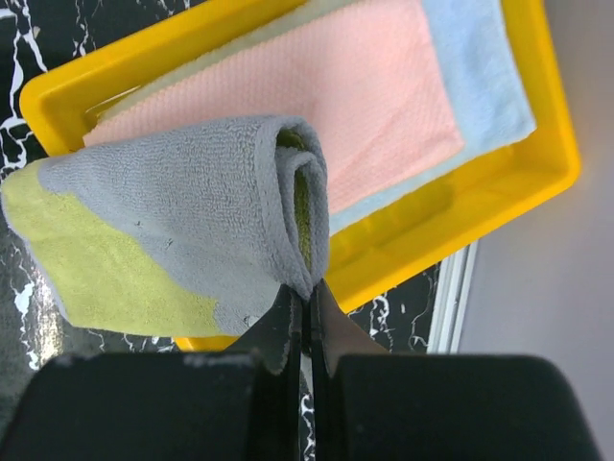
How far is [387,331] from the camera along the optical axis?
39.6 cm

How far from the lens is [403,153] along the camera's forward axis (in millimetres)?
291

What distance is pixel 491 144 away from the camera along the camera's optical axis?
0.350 metres

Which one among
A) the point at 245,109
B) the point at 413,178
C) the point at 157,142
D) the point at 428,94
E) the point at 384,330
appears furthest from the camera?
the point at 384,330

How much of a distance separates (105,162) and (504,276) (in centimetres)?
39.1

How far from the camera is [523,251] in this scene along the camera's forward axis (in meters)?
0.383

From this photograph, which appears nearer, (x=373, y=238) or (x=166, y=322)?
(x=166, y=322)

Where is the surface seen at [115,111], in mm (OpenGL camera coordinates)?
(-135, 85, -257)

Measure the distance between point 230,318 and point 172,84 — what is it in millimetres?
165

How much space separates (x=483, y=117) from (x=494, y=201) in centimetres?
7.7

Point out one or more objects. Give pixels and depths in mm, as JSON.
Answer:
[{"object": "folded yellow-green towel", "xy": [173, 221], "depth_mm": 157}, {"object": "yellow tray", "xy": [561, 144], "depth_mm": 321}]

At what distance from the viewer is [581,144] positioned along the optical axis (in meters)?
0.327

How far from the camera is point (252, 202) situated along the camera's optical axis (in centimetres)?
12.6

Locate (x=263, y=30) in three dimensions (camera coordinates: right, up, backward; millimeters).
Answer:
(-35, 150, -275)

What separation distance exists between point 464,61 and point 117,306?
0.334 m

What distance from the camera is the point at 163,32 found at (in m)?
0.237

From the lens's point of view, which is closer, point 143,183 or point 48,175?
point 143,183

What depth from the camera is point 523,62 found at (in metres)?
0.314
